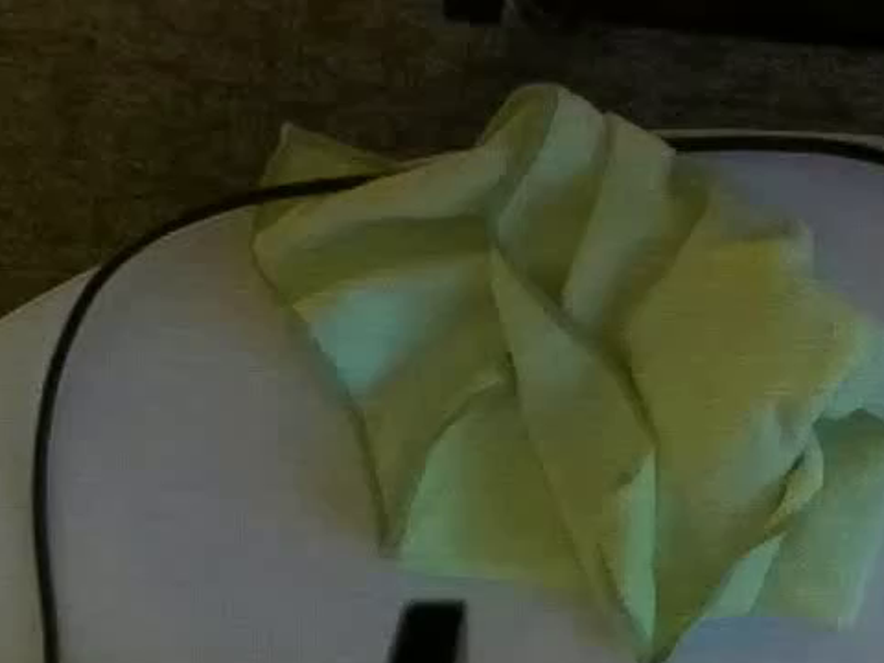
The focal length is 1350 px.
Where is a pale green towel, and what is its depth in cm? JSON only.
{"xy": [625, 396], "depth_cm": 53.1}
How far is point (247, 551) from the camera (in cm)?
61.1
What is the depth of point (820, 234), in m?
0.518
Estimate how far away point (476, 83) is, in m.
1.248
